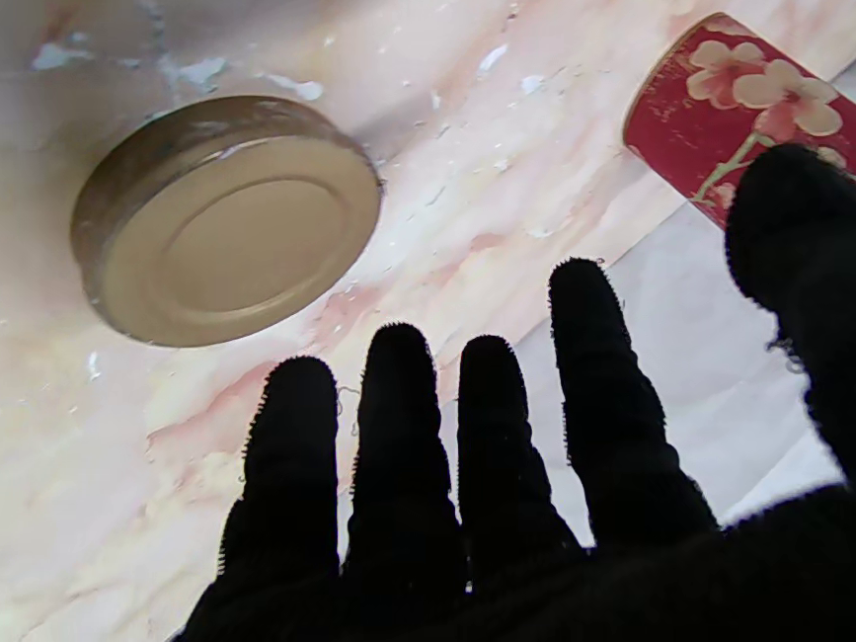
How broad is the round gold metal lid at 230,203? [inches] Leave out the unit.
3.3
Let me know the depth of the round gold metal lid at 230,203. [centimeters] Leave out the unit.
15.1
